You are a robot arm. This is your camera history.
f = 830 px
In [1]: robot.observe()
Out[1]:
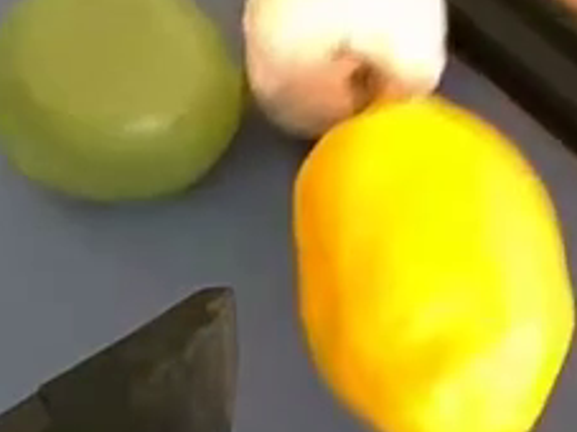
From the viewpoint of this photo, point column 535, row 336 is 133mm away.
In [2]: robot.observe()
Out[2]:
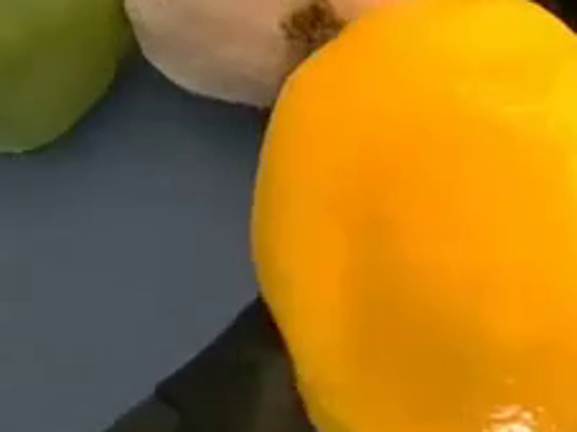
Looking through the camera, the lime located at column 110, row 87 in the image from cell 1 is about 167mm away.
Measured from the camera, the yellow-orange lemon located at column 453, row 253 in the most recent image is 80mm away.
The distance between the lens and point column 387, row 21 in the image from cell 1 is 163mm.
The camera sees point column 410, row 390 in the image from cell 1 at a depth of 134mm.
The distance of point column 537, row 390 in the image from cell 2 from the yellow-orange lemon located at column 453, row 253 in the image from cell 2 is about 16mm.
